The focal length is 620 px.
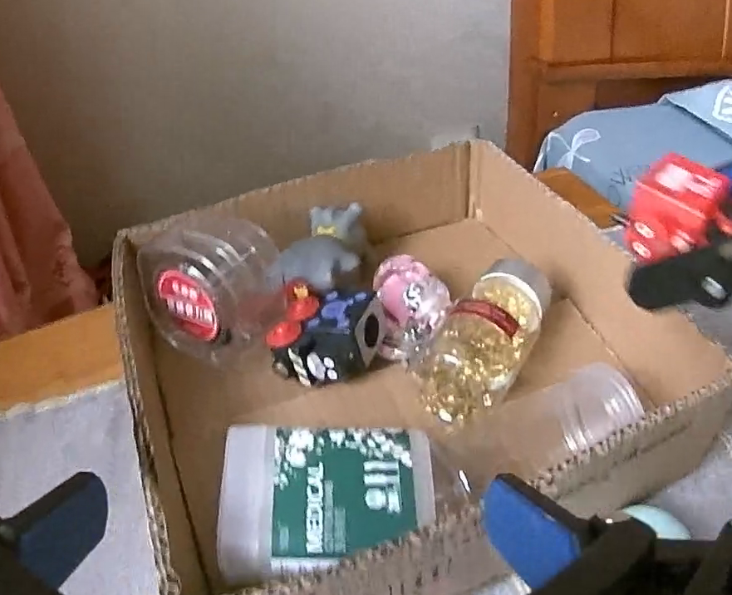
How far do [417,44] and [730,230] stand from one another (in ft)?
2.667

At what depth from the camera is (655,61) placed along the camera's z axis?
2.629ft

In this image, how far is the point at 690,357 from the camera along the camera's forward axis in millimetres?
268

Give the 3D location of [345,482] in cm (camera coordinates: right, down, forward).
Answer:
(-0.7, 7.1, 23.2)

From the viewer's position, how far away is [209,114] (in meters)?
0.868

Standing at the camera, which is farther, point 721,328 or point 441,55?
point 441,55

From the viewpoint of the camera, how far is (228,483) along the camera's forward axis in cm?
22.8

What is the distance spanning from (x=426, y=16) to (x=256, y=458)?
2.709 feet

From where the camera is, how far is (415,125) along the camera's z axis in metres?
0.993

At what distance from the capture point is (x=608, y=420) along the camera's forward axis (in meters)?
0.248

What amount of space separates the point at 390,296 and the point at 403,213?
0.096 metres

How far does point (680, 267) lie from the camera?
0.180 m

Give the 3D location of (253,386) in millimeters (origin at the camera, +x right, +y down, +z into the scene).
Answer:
(-61, 48, 330)

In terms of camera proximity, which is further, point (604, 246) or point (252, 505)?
point (604, 246)

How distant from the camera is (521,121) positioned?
876mm

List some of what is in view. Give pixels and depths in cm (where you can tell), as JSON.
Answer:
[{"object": "clear plastic jar", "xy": [595, 412]}, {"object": "open cardboard box", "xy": [688, 420], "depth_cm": 23.2}]

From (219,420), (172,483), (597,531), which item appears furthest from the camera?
(219,420)

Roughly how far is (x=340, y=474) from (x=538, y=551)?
5.22 inches
